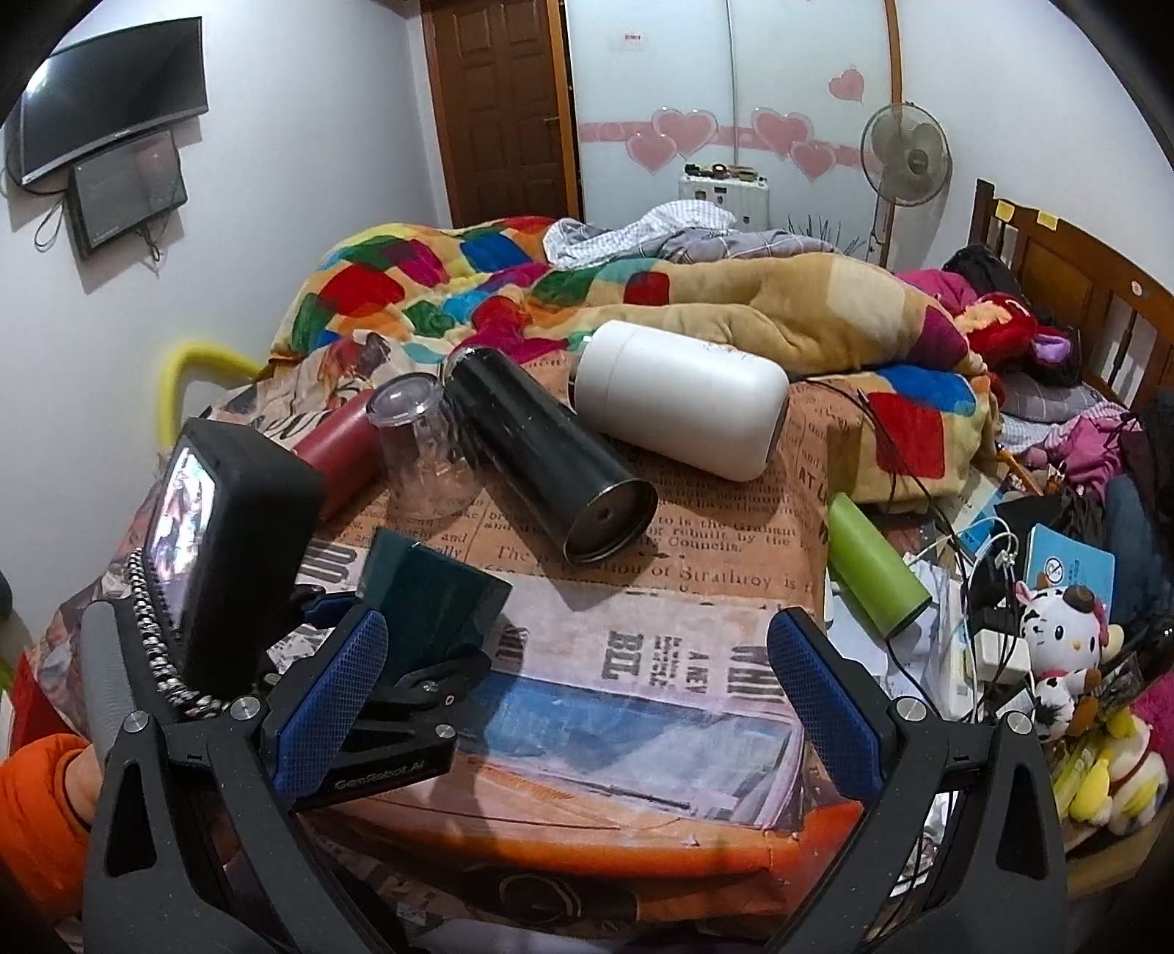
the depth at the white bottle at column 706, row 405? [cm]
about 25.1 centimetres
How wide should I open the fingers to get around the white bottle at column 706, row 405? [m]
about 0.076 metres
